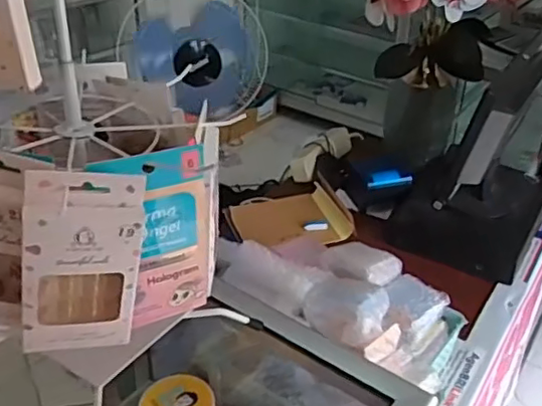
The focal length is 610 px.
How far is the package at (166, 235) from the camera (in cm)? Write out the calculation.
Edge pixels: (145, 154), (191, 310)
Physical size ≈ 11.7 cm
Apparent size = sqrt((191 - 145)^2 + (310 - 154)^2) = 163 px
Depth = focal length * physical size / apparent size = 610 * 11.7 / 163 = 43.8 cm
